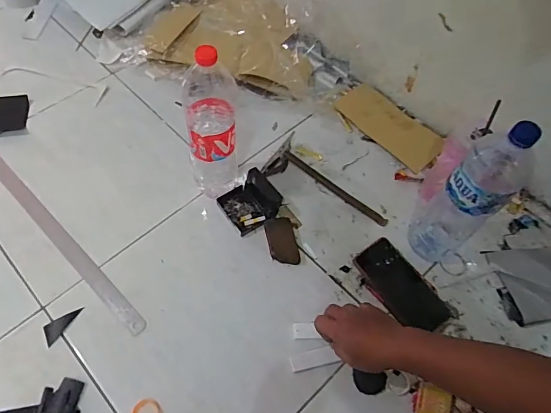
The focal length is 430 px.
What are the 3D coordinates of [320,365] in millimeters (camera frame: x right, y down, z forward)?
(69, 251, 678)

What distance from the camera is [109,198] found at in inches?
32.19

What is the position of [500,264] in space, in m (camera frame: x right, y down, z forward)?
(0.412, 0.106, 0.813)

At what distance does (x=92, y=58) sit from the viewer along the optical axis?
1014 millimetres

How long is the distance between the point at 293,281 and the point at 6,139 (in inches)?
26.17

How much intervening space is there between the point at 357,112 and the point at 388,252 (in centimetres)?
39.3

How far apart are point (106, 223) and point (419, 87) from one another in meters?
0.69

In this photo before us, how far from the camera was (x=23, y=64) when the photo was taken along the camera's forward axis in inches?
38.69

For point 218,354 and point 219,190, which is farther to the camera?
point 219,190

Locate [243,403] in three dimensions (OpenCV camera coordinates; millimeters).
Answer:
(-50, 301, 649)

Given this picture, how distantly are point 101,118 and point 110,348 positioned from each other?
502mm

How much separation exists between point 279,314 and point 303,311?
0.04m

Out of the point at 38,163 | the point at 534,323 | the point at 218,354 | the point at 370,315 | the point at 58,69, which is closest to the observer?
the point at 370,315

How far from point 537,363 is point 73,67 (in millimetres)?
1037

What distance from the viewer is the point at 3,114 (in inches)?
35.20

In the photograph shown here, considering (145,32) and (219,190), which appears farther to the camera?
(145,32)

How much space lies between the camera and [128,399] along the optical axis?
0.64 m

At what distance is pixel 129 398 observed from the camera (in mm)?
636

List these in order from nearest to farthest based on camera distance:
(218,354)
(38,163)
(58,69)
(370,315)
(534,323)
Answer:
(370,315)
(218,354)
(534,323)
(38,163)
(58,69)

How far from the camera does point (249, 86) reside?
95.1 centimetres

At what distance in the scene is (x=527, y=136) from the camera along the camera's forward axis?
53.9 centimetres

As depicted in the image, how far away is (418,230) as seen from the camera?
0.81 metres

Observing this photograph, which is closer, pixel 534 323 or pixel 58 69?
pixel 534 323
